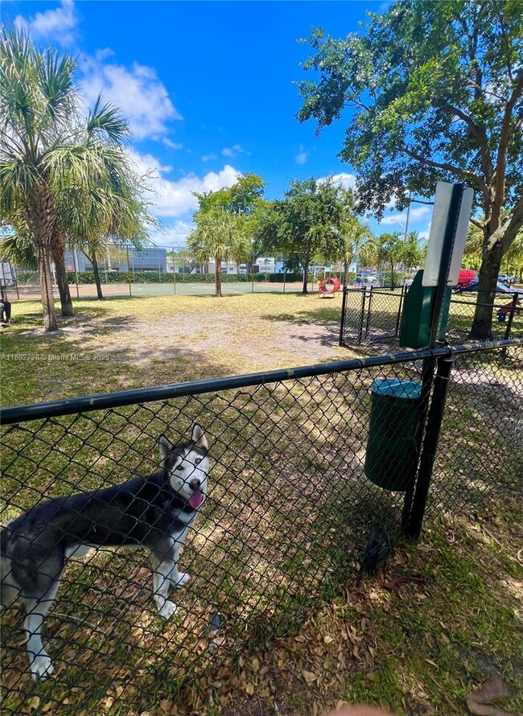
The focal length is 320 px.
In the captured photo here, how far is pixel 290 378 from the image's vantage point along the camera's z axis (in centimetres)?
124

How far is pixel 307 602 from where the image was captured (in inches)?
67.6

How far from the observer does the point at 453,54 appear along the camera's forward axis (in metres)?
5.61

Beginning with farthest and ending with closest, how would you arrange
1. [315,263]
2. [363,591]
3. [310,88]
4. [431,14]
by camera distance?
[315,263]
[310,88]
[431,14]
[363,591]

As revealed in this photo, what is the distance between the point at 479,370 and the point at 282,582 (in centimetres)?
566

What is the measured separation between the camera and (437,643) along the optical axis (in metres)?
1.53

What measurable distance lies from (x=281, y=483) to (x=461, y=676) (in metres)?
1.51

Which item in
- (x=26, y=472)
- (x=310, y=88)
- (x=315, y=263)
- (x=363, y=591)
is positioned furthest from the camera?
(x=315, y=263)

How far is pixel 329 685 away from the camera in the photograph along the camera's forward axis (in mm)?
1371

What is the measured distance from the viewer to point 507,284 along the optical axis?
1090 inches

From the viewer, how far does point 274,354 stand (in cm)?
661

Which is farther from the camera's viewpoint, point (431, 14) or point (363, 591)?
point (431, 14)

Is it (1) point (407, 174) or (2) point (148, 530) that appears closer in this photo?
(2) point (148, 530)

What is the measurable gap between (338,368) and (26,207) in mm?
8511

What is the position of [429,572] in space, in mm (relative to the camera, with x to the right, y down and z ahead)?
(975, 1247, 1886)

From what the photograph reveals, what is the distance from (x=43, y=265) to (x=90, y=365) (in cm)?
367

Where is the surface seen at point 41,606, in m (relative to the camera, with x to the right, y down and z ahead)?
(-0.93, 1.06, 1.38)

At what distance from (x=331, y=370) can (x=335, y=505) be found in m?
1.55

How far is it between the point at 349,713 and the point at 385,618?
46 centimetres

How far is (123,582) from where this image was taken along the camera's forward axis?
188 cm

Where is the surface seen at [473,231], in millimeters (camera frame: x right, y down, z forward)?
(11591, -6928, 17734)

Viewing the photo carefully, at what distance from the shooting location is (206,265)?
2403 cm
